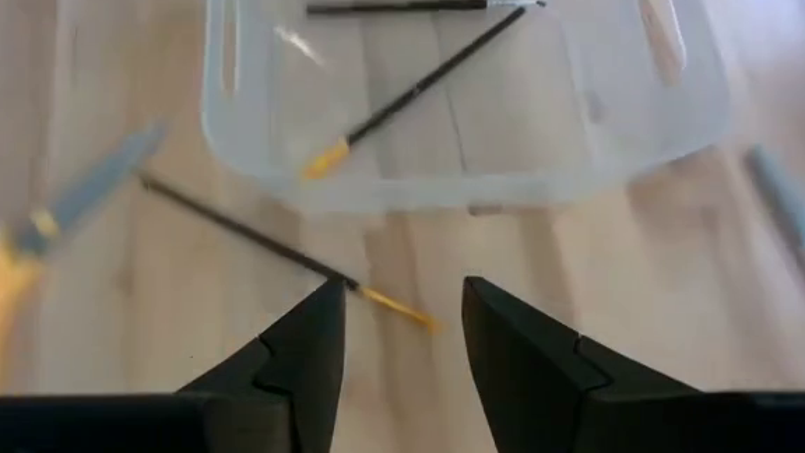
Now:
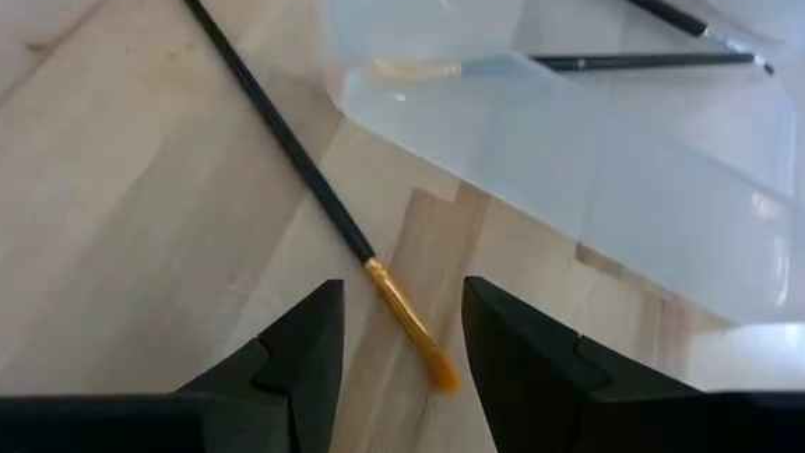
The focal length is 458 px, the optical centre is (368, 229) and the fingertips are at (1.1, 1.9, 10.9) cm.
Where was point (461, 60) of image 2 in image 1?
[344, 134]
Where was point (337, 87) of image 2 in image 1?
[283, 197]
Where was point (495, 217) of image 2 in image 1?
[415, 221]
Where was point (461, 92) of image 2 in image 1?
[358, 159]
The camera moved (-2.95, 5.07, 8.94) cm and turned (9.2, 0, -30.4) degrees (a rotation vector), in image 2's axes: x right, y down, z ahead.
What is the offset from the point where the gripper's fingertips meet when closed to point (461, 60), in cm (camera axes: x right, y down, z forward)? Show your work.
Match in image 1: (344, 134)
Lens distortion: small
Corrected for the turn = (344, 134) rotated by (-9.2, 0, 30.4) degrees = (376, 206)
Disparity in y = 206 − 60 = 146 px
Pixels from centre = 206 − 229 = -23 px
Depth = (focal length × move down − pixels from centre × move ahead) ÷ disparity = (458 × 5.07 − (-23) × 8.94) ÷ 146 = (2322.06 − (-205.62)) ÷ 146 = 2527.68 ÷ 146 = 17.3 cm
Right of the camera = (x − centre x) × depth ÷ focal length = (461 − 368) × 17.3 ÷ 458 = 3.5 cm
Down from the camera = (y − centre y) × depth ÷ focal length = (60 − 229) × 17.3 ÷ 458 = -6.4 cm
Offset = (right, down, depth) − fingertips = (3.5, -6.4, 17.3) − (1.1, 1.9, 10.9) = (2.4, -8.3, 6.4) cm
Between the fingers? no
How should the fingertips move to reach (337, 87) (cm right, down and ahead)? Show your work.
Match in image 1: (283, 197)
Lens distortion: small
Corrected for the turn = (283, 197) rotated by (-9.2, 0, 30.4) degrees = (292, 229)
Disparity in y = 229 − 87 = 142 px
Pixels from centre = 229 − 229 = 0 px
Depth = (focal length × move down − pixels from centre × move ahead) ÷ disparity = (458 × 5.07 − 0 × 8.94) ÷ 142 = (2322.06 − 0) ÷ 142 = 2322.06 ÷ 142 = 16.4 cm
Right of the camera = (x − centre x) × depth ÷ focal length = (337 − 368) × 16.4 ÷ 458 = -1.1 cm
Down from the camera = (y − centre y) × depth ÷ focal length = (87 − 229) × 16.4 ÷ 458 = -5.1 cm
Offset = (right, down, depth) − fingertips = (-1.1, -5.1, 16.4) − (1.1, 1.9, 10.9) = (-2.2, -7.0, 5.5) cm
Between the fingers? no
